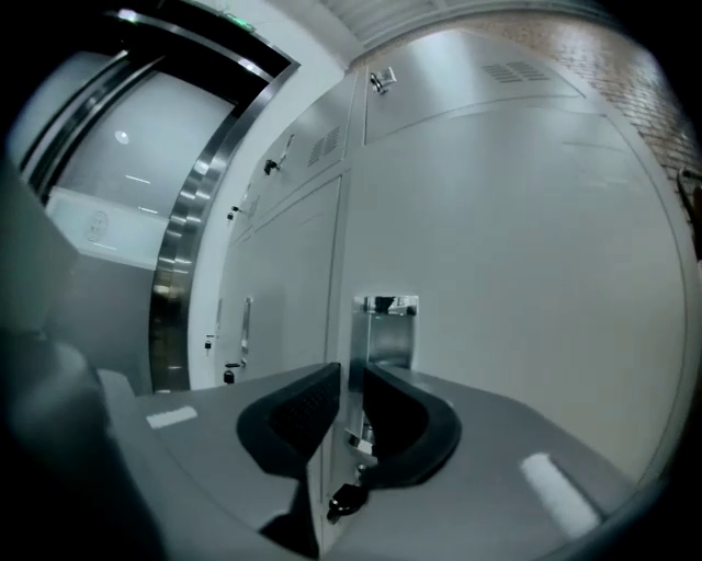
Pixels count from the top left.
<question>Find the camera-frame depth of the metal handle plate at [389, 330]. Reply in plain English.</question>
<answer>Looking through the camera, the metal handle plate at [389, 330] is about 11.0 centimeters away.</answer>
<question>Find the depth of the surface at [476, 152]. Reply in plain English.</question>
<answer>Looking through the camera, the surface at [476, 152] is about 9.0 centimeters away.</answer>
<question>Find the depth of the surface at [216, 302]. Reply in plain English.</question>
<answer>Looking through the camera, the surface at [216, 302] is about 51.1 centimeters away.</answer>
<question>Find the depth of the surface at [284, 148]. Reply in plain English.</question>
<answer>Looking through the camera, the surface at [284, 148] is about 36.9 centimeters away.</answer>
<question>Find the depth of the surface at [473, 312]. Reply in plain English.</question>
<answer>Looking through the camera, the surface at [473, 312] is about 8.4 centimeters away.</answer>
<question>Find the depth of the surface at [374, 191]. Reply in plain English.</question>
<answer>Looking through the camera, the surface at [374, 191] is about 14.6 centimeters away.</answer>
